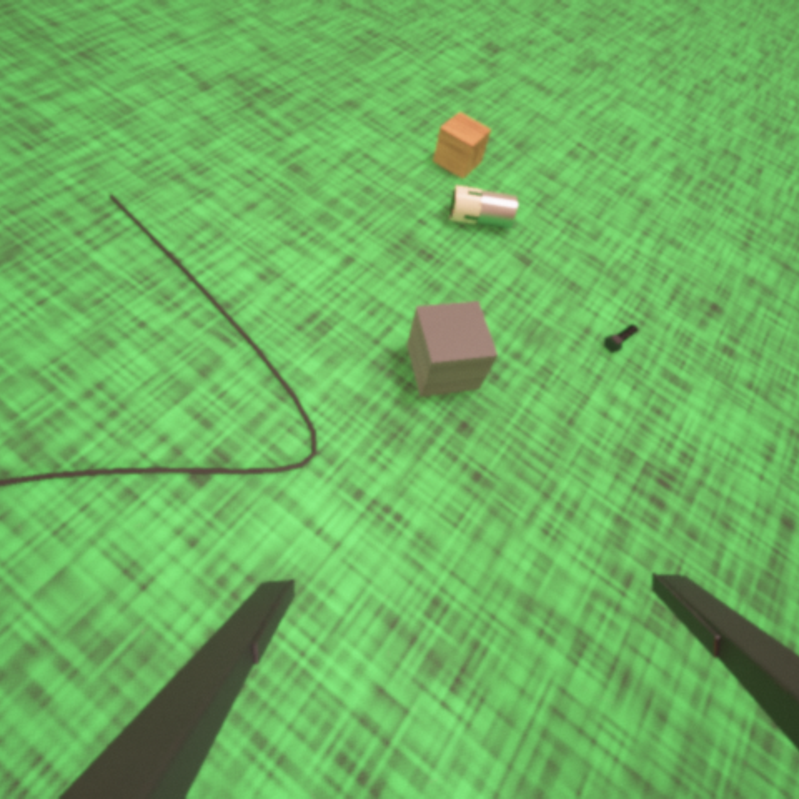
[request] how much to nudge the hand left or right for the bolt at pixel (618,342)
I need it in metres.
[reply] Right: 0.127 metres.
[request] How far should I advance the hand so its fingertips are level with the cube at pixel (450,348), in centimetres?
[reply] 17.9 centimetres.
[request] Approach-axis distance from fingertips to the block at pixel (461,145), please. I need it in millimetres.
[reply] 317 millimetres.
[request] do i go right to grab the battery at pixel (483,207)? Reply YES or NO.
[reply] YES.
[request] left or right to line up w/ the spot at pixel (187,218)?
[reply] Left.
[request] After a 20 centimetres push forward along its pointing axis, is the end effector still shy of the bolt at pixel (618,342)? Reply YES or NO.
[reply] YES.
